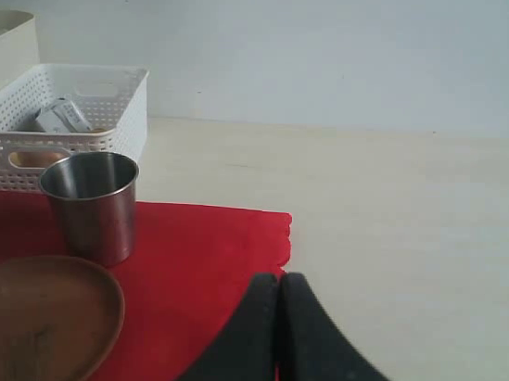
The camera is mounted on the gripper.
1. Tell me the actual length of the cup. A rough figure will do.
~91 millimeters.
2. How much distance separates the camera from the white lattice basket near <108, 93>? A rough figure will do.
~623 millimeters.
3. Distance of the round brown plate from the lens? A rough figure will do.
~348 millimeters.
